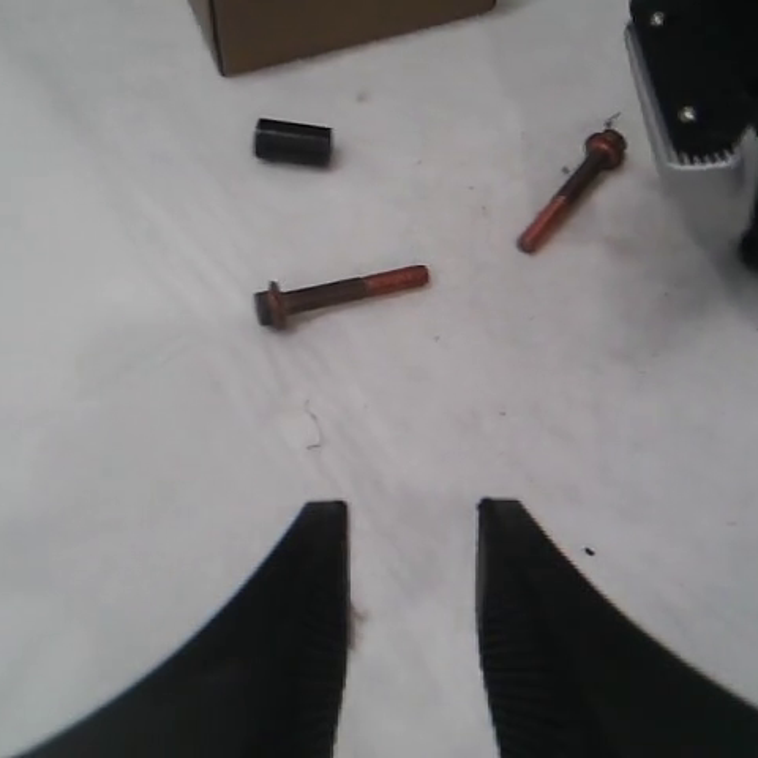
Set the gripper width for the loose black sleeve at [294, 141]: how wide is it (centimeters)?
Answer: 1.7 cm
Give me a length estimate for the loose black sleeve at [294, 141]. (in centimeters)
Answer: 3.4 cm
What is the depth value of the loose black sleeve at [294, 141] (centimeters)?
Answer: 34.7 cm
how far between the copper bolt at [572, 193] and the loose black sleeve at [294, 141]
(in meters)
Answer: 0.127 m
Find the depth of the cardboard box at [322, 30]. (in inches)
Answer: 14.9 in
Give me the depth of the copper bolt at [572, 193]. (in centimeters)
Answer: 35.3 cm
